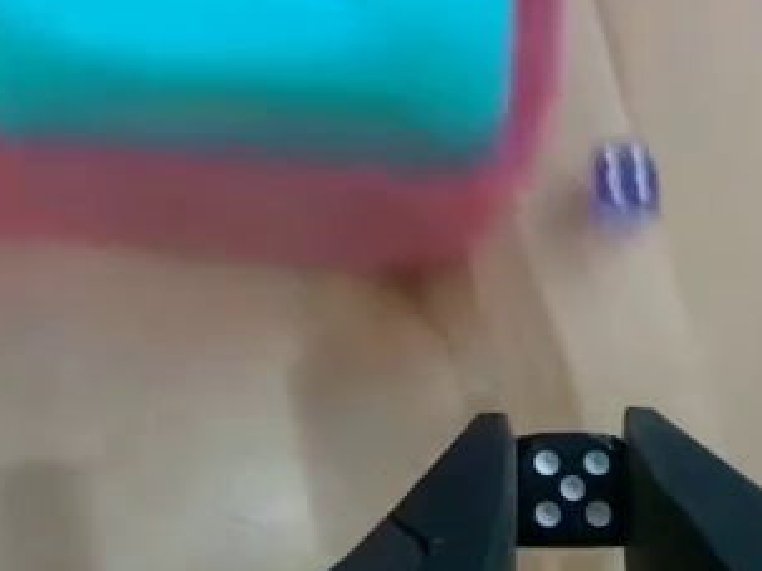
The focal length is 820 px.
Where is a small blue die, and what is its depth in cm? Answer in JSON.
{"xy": [622, 162], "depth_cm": 18.1}
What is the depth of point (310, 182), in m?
0.186
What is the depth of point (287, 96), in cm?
10.8
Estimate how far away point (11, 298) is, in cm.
17.7
